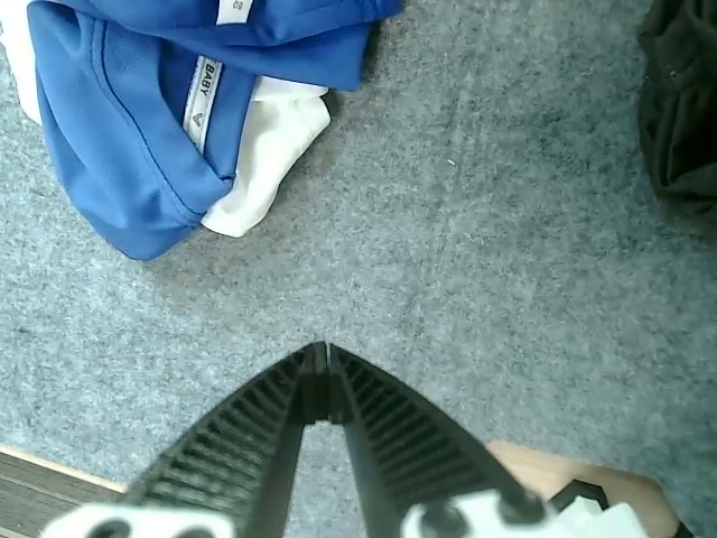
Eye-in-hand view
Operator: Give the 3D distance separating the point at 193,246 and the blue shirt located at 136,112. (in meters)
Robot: 0.080 m.
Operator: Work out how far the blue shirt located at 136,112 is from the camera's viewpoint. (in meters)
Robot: 0.208 m.
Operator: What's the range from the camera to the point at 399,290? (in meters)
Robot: 0.250 m.
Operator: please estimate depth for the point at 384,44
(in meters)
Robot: 0.234 m.
